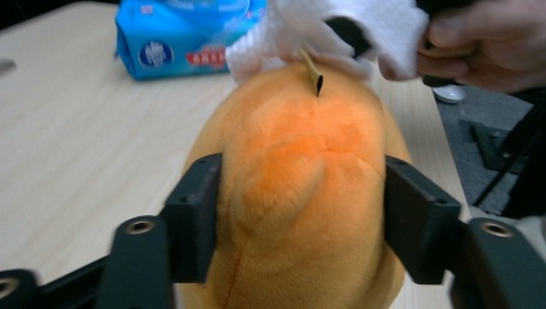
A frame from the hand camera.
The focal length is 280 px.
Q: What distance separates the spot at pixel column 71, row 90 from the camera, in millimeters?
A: 304
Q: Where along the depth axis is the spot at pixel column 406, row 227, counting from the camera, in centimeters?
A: 7.7
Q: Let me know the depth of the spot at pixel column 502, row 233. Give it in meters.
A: 0.062
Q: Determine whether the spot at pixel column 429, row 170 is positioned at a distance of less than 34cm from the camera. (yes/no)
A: Yes.
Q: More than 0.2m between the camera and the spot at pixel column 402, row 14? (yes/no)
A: No.
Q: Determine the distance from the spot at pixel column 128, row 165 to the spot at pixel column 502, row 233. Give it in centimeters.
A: 23.9
